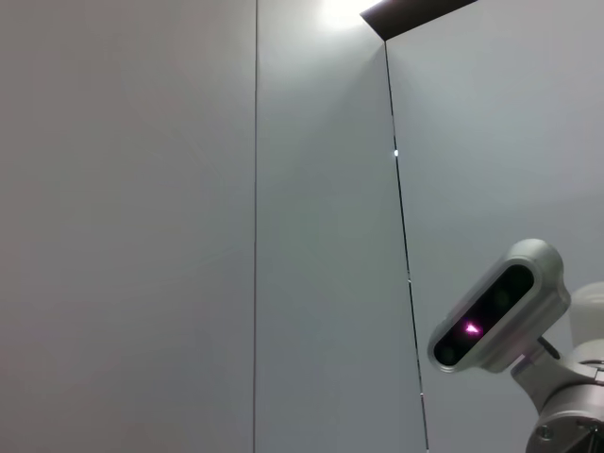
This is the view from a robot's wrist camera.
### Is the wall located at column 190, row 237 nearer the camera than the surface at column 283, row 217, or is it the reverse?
wall located at column 190, row 237

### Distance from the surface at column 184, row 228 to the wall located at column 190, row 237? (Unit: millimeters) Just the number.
11

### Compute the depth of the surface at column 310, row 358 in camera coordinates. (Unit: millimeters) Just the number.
711

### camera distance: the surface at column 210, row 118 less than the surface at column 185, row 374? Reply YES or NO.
NO

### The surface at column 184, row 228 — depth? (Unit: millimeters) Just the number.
587

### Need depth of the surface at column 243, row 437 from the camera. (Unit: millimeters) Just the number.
586

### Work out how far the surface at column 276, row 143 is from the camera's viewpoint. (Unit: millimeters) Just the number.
763

